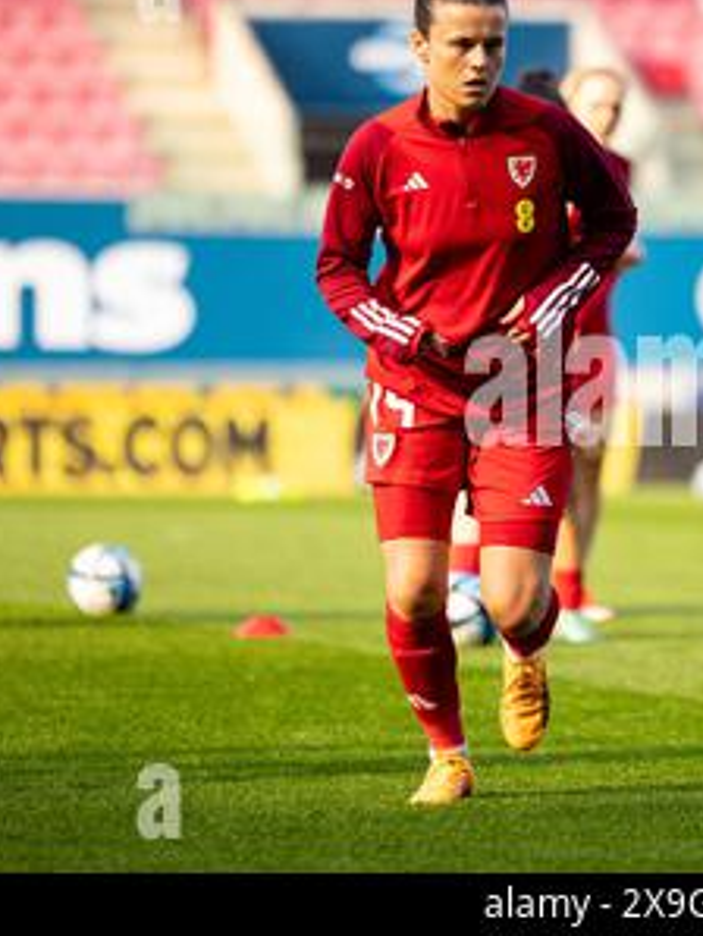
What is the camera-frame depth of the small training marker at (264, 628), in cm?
1312.5
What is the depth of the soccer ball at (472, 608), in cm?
1260.9
